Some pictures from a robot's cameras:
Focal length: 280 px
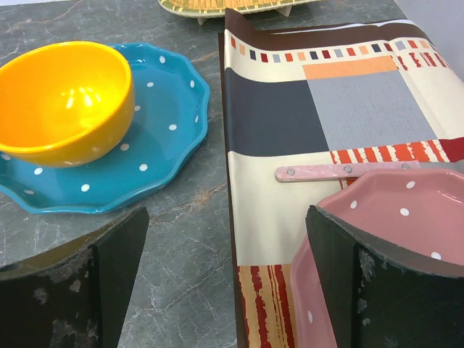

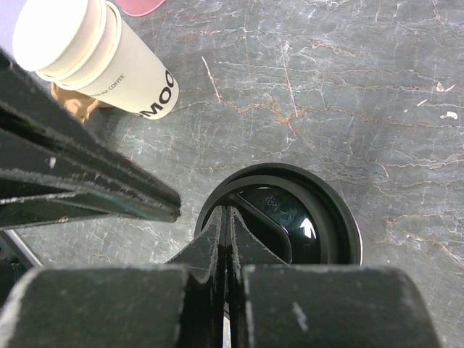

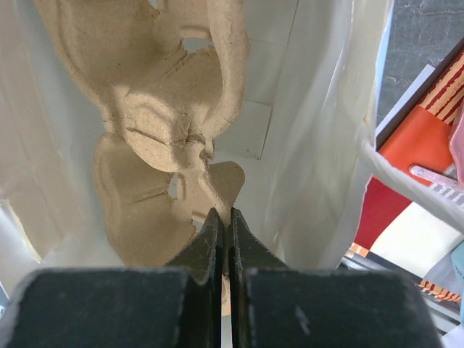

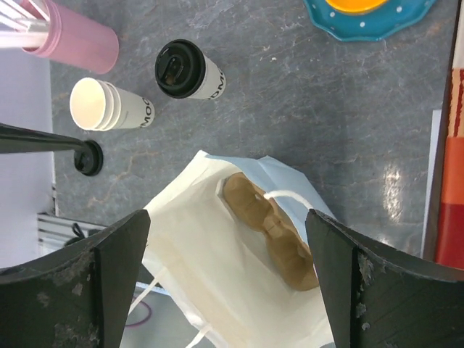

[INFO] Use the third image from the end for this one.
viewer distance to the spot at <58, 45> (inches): 8.4
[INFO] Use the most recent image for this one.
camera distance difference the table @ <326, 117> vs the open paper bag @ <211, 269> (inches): 3.6
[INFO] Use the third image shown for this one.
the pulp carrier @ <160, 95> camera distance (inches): 4.8
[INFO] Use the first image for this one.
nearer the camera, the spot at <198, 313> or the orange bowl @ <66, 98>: spot at <198, 313>
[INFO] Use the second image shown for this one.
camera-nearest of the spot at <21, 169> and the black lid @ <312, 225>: spot at <21, 169>
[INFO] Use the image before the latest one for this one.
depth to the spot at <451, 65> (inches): 11.4
